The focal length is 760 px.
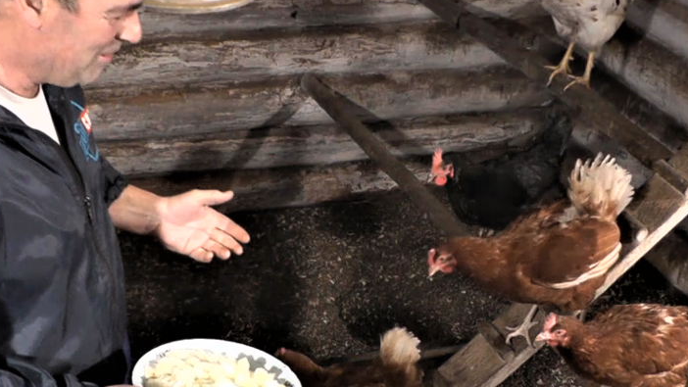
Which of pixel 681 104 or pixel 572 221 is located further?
pixel 681 104

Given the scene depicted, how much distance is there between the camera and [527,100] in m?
5.64

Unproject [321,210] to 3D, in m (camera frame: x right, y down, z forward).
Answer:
(-0.16, 0.12, 5.31)

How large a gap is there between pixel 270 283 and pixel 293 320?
0.34 metres

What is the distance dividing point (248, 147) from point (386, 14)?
4.04 ft

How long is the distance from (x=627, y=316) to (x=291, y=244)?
2424mm

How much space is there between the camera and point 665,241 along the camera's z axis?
194 inches

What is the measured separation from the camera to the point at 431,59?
5207 millimetres

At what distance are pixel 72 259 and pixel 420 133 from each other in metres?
3.89

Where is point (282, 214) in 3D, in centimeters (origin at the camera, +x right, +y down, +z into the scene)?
(-43, 14, 523)

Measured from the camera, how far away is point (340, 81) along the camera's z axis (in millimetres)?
4980

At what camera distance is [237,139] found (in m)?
4.95

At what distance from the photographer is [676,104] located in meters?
4.71

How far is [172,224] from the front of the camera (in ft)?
8.11

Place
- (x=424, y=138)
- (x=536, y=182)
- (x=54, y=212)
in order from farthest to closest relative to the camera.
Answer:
(x=424, y=138), (x=536, y=182), (x=54, y=212)

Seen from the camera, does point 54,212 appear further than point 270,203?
No

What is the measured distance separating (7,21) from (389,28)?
3564 mm

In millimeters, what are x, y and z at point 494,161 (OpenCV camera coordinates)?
(923, -196, 4792)

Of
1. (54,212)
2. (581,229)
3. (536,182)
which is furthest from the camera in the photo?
(536,182)

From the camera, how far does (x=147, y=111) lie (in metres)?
4.51

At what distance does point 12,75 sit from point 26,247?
0.40 m

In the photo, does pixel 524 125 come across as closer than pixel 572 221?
No

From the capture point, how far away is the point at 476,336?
9.31ft
